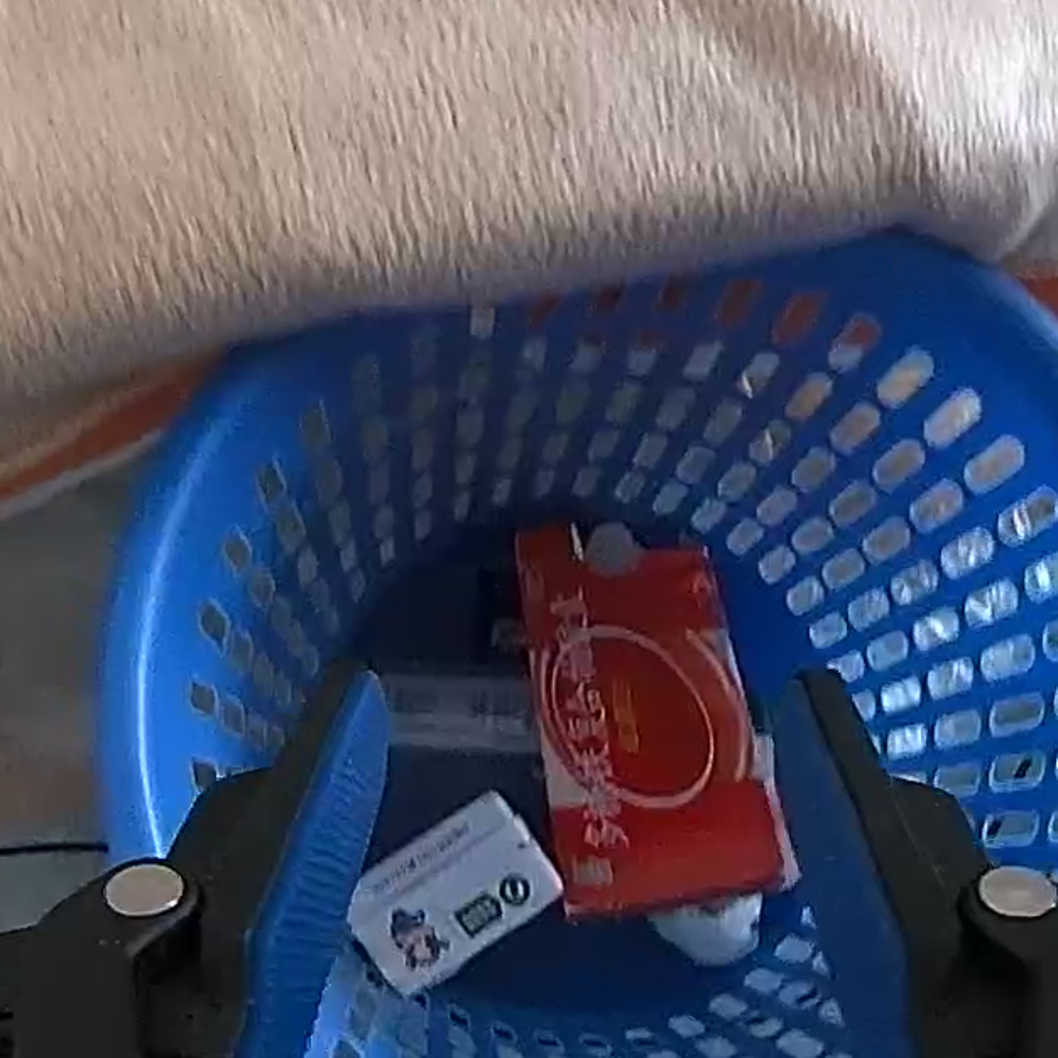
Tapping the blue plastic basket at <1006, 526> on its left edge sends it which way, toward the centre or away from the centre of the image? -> away from the centre
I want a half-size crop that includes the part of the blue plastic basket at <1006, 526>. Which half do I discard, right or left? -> left
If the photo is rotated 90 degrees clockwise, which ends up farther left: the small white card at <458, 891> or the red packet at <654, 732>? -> the small white card
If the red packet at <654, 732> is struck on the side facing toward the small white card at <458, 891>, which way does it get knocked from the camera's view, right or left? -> right
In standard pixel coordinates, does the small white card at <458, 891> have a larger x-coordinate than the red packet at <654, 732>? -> no
